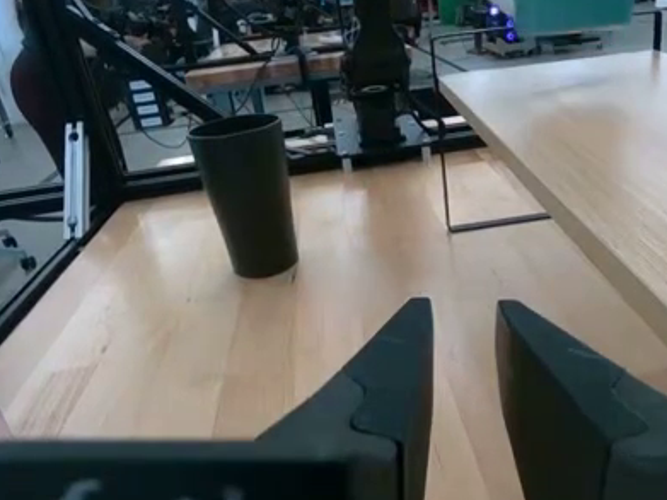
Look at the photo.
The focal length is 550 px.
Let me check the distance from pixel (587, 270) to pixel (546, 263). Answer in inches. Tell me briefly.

The vector from pixel (587, 270) to pixel (546, 263) has a length of 1.3 inches.

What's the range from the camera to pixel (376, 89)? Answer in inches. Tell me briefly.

Pixel (376, 89) is at a depth of 27.5 inches.

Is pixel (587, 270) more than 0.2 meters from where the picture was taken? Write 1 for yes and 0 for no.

1

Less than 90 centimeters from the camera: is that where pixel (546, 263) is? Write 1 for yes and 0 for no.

1

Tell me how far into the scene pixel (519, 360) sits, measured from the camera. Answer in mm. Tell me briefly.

In this image, the depth of pixel (519, 360) is roughly 86 millimeters.

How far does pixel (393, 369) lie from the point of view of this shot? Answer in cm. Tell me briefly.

The range from the camera to pixel (393, 369) is 7.5 centimeters.

